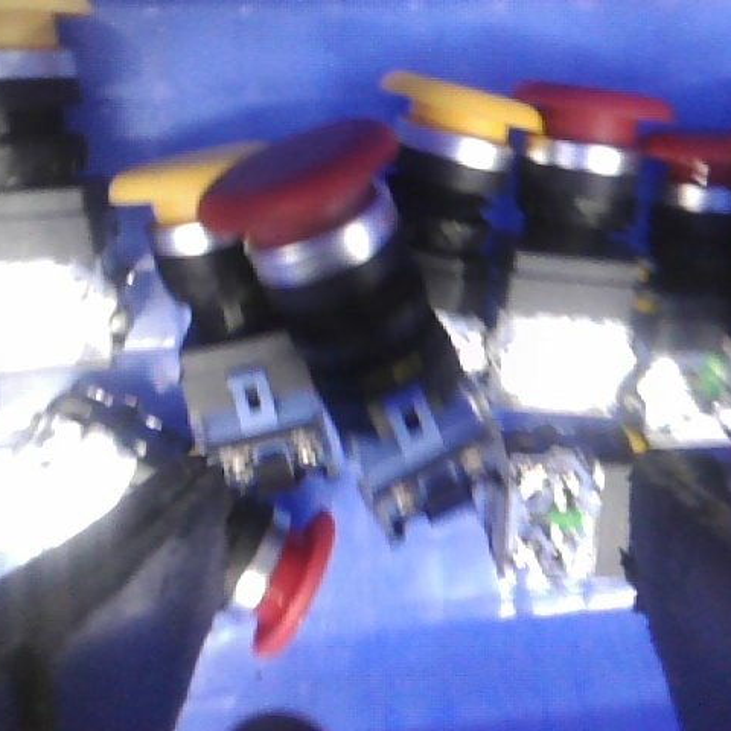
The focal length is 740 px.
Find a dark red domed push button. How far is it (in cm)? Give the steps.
Pixel: (305, 183)
Endpoints: (202, 222), (397, 151)
Size in pixels = √((397 − 202)² + (222 − 151)²) = 208 px
True size ≈ 3.6 cm
Depth = focal length × true size ÷ size in pixels = 740 × 3.6 ÷ 208 = 12.8 cm
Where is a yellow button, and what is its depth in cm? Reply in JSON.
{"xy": [465, 110], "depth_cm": 16.2}
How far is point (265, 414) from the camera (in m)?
0.17
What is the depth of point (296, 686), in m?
0.22
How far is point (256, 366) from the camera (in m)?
0.17
